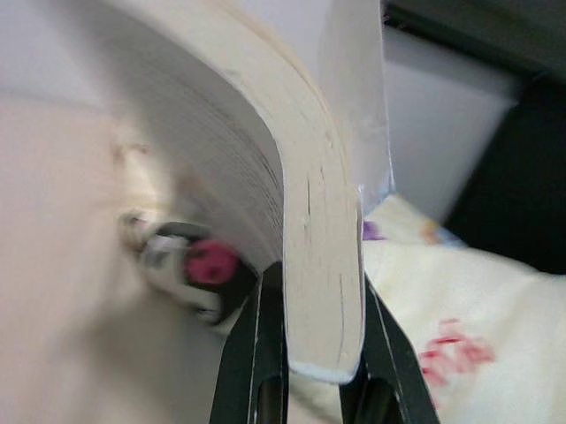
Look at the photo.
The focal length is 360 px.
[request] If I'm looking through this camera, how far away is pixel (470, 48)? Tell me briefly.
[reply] Around 868 mm.
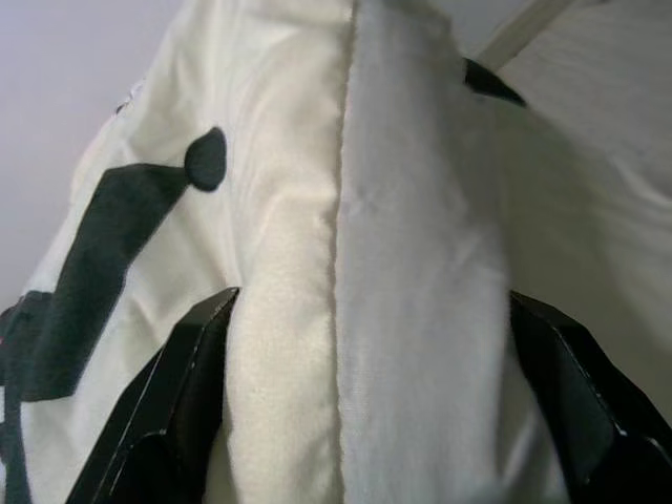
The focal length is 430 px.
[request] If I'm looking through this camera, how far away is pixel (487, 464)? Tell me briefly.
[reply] Around 63 mm.
